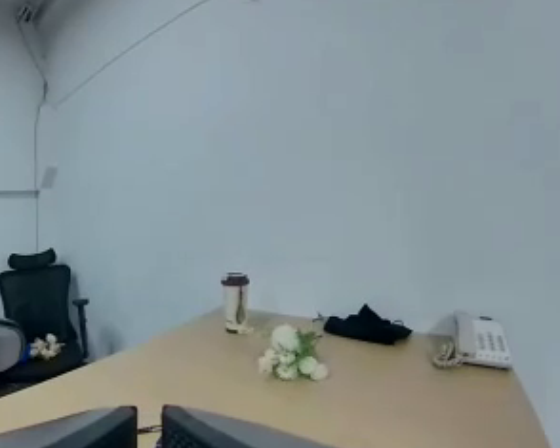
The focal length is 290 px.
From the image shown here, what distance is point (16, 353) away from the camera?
0.297 feet

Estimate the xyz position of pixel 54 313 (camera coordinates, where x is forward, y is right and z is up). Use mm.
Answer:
(1461, -1475, -588)

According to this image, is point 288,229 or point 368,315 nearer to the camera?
point 368,315

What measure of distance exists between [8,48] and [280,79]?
230.3 centimetres

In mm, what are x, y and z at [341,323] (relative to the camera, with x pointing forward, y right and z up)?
(968, 214, -311)

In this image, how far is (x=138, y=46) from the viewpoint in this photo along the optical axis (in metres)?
1.37

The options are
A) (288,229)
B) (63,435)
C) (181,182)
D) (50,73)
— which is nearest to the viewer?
(63,435)

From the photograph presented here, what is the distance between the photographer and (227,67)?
1.19 metres

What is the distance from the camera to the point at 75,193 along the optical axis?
1631 millimetres

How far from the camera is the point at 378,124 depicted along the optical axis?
39.90 inches

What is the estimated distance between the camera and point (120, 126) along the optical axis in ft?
4.73

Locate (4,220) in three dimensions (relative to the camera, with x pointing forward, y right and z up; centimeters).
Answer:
(150.2, -199.2, 12.0)

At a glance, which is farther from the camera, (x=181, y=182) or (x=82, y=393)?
(x=181, y=182)

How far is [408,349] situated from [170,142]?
1244 mm

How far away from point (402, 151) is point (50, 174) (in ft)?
7.33

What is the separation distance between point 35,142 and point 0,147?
32.0 centimetres

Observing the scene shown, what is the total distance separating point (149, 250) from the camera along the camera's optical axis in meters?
1.39

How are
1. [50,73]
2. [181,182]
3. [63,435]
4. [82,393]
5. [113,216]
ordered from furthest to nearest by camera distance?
[50,73] > [113,216] > [181,182] > [82,393] > [63,435]

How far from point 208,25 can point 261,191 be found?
80.3 cm

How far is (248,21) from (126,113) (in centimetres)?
79.6

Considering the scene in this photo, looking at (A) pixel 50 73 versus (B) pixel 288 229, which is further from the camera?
(A) pixel 50 73

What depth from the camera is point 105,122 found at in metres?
1.50

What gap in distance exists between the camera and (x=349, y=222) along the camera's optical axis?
3.448ft
